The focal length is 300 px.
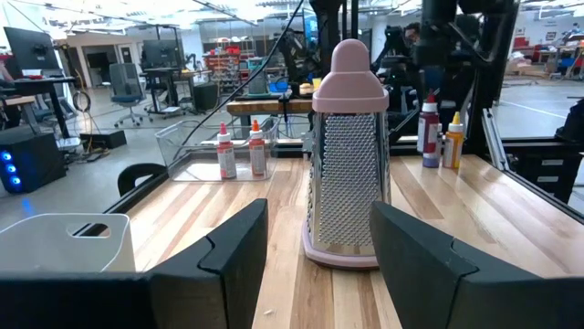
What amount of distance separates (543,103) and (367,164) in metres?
4.473

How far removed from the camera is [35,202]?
232.5cm

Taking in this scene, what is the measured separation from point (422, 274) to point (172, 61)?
4.776 meters

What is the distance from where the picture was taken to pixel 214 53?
13.745 feet

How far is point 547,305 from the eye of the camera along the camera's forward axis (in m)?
0.041

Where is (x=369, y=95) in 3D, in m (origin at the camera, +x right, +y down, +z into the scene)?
(0.077, -0.074, 0.306)

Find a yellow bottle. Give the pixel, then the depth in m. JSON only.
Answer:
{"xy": [453, 138], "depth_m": 0.625}

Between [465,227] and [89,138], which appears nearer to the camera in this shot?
[465,227]

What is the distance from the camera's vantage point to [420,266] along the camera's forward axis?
72mm

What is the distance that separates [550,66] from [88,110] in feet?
20.140

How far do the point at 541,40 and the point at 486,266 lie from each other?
17.222 ft

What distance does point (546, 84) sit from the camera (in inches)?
167.93

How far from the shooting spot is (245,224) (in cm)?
8.3

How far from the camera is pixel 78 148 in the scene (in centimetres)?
347.9

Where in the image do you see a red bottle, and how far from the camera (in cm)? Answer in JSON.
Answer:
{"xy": [427, 123], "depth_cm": 61.6}

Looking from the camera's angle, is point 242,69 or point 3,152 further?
point 242,69

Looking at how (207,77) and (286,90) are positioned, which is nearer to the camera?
(286,90)

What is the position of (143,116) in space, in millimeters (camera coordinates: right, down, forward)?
(-2242, -755, 4368)

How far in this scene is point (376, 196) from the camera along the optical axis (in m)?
0.328
